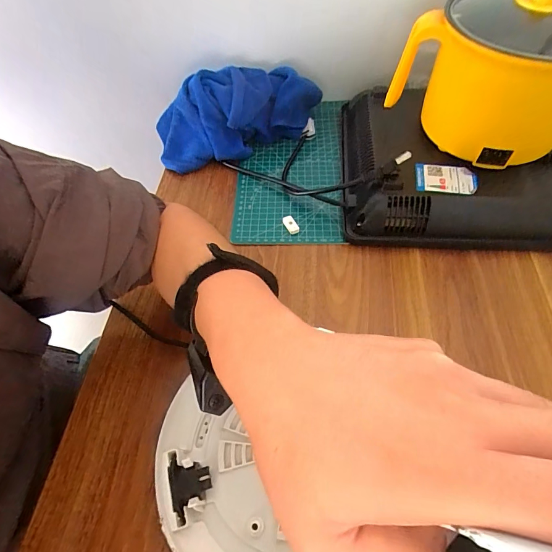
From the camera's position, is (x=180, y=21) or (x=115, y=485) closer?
(x=115, y=485)

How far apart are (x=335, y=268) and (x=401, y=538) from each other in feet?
1.006

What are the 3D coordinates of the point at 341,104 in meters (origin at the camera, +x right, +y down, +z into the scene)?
(0.107, -0.280, 0.571)

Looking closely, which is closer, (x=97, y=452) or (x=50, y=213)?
(x=50, y=213)

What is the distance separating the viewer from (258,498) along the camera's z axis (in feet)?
0.905

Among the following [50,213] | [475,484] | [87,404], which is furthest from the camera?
[87,404]

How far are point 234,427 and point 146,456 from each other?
0.081 metres

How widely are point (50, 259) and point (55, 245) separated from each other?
1.1cm

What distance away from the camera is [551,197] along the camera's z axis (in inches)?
16.24

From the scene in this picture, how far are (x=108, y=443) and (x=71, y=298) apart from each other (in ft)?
0.447

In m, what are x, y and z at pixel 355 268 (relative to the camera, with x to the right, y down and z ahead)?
(0.091, -0.008, 0.402)

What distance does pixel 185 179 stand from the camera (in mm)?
506

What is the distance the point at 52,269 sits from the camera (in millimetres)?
249

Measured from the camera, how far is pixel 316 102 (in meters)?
0.546

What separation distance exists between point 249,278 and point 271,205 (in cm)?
24.3

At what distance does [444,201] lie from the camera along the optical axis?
39.2 centimetres

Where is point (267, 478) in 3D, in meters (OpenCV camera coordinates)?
(-0.003, 0.082, 0.142)

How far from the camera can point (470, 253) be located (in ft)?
1.328

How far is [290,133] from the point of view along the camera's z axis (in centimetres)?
52.4

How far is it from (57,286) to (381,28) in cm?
57.2

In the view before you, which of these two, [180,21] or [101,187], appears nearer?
[101,187]

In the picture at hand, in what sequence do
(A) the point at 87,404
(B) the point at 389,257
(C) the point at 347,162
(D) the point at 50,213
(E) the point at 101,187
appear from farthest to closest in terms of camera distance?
(C) the point at 347,162, (B) the point at 389,257, (A) the point at 87,404, (E) the point at 101,187, (D) the point at 50,213

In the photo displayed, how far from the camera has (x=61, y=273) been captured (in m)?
0.254
